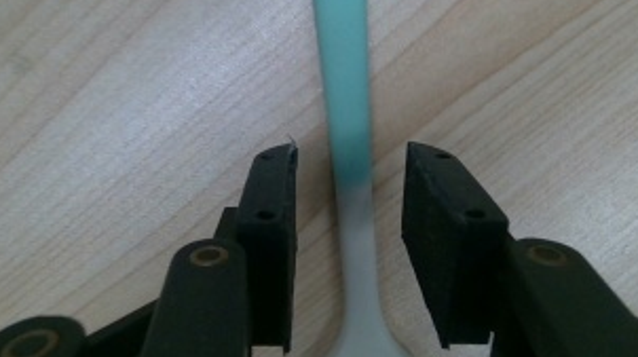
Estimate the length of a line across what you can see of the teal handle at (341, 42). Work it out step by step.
Real size ≈ 1.1 cm
Endpoints: (319, 45), (365, 40)
Apparent size = √((365 - 319)² + (45 - 40)²) = 46 px
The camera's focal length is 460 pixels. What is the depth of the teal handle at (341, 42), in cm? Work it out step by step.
Depth = focal length · real size / apparent size = 460 · 1.1 / 46 = 11.0 cm
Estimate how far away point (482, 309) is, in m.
0.077
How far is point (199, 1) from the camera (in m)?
0.117
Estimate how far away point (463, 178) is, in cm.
8.3
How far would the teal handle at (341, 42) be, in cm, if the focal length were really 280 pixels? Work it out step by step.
Depth = focal length · real size / apparent size = 280 · 1.1 / 46 = 6.7 cm
